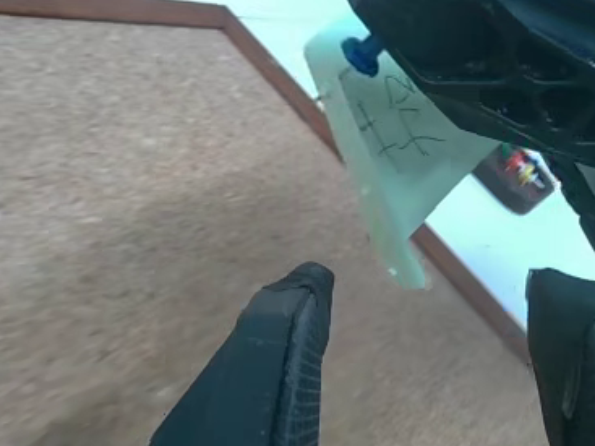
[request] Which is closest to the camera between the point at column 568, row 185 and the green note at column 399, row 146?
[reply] The green note at column 399, row 146
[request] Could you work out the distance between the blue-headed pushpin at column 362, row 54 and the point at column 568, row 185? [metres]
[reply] 0.068 metres
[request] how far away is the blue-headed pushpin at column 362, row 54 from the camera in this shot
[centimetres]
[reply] 11.2 centimetres
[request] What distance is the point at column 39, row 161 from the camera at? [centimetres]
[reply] 19.2 centimetres
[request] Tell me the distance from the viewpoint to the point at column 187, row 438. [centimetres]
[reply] 6.3 centimetres
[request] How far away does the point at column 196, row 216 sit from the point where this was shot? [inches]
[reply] 8.4 inches
